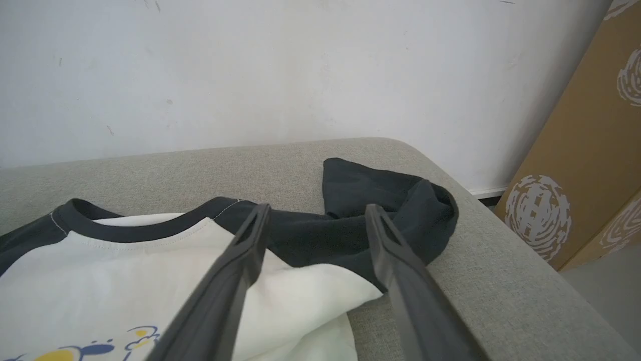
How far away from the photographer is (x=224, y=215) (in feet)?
0.699

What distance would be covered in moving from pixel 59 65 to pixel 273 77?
0.345 m

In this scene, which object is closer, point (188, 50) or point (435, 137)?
point (188, 50)

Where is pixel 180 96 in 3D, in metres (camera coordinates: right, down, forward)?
(-0.248, -0.149, 0.441)

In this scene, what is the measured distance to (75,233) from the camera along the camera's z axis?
0.200 meters

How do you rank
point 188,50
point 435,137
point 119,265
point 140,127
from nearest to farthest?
point 119,265 < point 188,50 < point 140,127 < point 435,137

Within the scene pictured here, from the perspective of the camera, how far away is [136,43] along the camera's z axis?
0.382m

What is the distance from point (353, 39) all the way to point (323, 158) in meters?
0.236

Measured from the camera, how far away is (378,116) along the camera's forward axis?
1.783 ft

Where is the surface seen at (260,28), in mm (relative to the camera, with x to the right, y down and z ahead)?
(-94, -246, 400)

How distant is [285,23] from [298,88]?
0.360 ft

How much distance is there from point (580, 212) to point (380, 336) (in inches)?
27.36

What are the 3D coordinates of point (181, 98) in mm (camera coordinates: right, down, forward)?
(-247, -147, 444)

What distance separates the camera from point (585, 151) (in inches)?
20.91

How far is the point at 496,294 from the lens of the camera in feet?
0.662

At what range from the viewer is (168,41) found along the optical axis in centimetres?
38.8

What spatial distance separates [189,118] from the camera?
468 mm

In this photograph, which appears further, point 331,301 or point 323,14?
point 323,14

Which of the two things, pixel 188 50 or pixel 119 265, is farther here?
pixel 188 50

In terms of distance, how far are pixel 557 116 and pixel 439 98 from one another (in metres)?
0.319

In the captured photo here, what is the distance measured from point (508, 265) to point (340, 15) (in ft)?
1.395

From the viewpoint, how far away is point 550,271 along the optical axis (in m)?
0.235

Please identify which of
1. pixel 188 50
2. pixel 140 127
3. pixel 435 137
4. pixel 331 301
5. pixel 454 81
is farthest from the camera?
pixel 435 137
